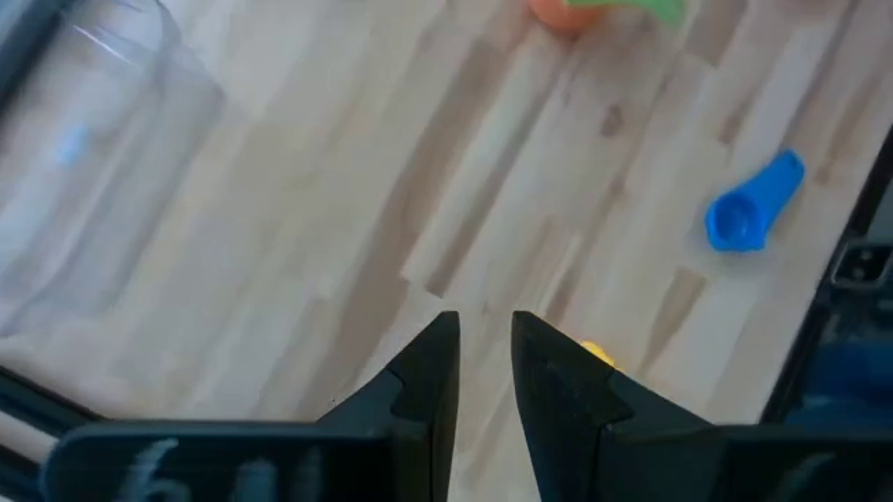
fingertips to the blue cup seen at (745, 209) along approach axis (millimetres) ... 307
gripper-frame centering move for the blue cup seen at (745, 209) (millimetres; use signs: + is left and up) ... [-262, -46]
